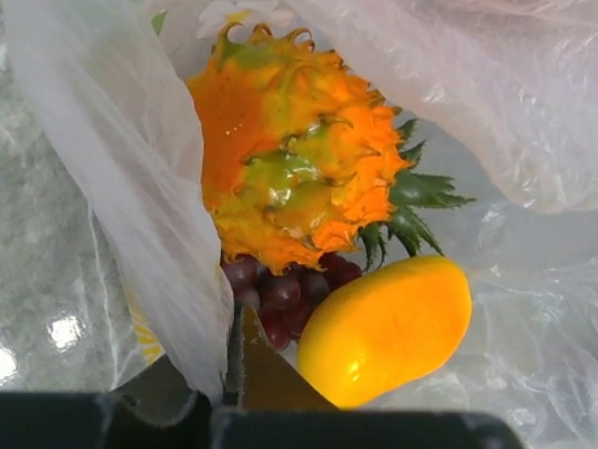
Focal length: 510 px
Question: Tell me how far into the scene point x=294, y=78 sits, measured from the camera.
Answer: 19 centimetres

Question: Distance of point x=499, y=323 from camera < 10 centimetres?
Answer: no

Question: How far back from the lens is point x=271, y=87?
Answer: 19 centimetres

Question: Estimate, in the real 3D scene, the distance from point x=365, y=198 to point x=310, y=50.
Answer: 6 centimetres

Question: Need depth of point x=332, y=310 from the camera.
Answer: 27 centimetres

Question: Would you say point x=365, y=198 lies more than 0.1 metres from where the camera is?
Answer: yes

